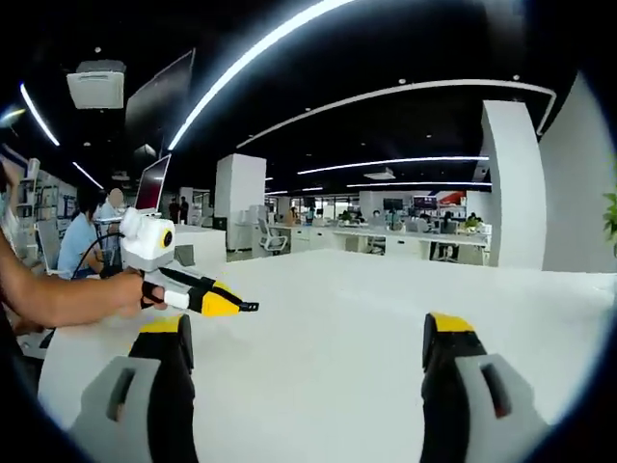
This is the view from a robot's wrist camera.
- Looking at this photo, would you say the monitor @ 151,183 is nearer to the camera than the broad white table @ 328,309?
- no
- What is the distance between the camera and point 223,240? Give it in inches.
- roughly 81.8 in
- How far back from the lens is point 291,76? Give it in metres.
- roughly 2.029 m
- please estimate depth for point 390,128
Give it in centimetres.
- roughly 306.6 cm
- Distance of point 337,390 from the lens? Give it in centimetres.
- roughly 16.2 cm
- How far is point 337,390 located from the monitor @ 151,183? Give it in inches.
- roughly 37.4 in
